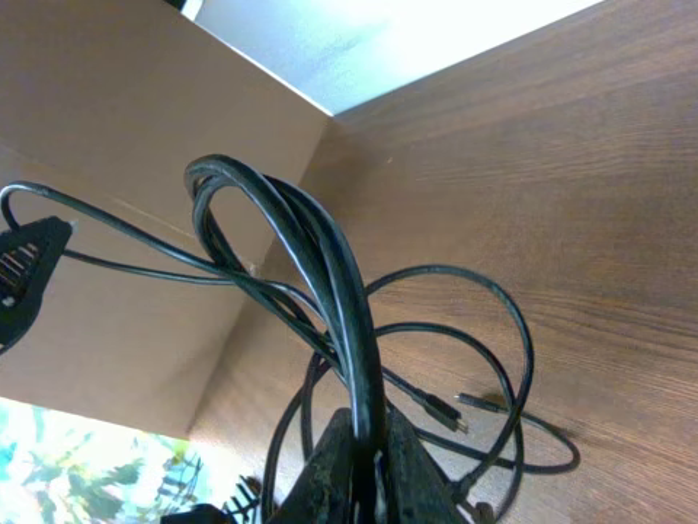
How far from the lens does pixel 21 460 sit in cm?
227.7

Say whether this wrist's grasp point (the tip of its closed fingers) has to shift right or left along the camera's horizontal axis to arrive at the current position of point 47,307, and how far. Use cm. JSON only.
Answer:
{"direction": "left", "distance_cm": 56.7}

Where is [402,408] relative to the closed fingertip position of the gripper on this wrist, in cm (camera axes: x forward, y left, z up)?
(44.3, -5.6, -13.3)

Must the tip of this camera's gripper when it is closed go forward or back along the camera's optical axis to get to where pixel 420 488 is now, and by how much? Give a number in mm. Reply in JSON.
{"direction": "back", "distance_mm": 32}

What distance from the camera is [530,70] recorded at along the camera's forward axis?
0.614 metres

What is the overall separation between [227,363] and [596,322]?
0.796 meters

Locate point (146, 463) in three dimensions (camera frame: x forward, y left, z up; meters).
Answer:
(2.510, 1.052, -1.050)

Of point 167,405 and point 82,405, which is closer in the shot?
point 82,405

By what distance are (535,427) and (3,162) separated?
37.90 inches

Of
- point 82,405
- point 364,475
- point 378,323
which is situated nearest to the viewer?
point 364,475

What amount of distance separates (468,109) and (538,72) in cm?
11.9

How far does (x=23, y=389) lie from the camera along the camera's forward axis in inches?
35.29

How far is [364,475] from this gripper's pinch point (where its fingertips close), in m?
0.013

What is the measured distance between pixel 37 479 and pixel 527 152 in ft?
8.831

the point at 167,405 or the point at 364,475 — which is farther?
the point at 167,405

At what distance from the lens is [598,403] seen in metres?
0.363

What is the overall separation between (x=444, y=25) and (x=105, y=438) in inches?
99.17

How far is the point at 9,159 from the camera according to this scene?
2.871ft

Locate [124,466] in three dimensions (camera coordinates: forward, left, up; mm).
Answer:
(2465, 1143, -1044)

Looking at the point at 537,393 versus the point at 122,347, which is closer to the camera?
the point at 537,393

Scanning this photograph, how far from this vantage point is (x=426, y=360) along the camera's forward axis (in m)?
0.539

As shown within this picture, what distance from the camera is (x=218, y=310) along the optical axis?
1055 millimetres

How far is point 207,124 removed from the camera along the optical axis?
3.387ft

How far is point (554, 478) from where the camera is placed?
0.365m

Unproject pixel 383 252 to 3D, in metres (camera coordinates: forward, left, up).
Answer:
(0.716, -0.053, 0.014)

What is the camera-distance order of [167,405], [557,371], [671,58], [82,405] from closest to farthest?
[557,371], [671,58], [82,405], [167,405]

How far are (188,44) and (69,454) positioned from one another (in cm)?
219.5
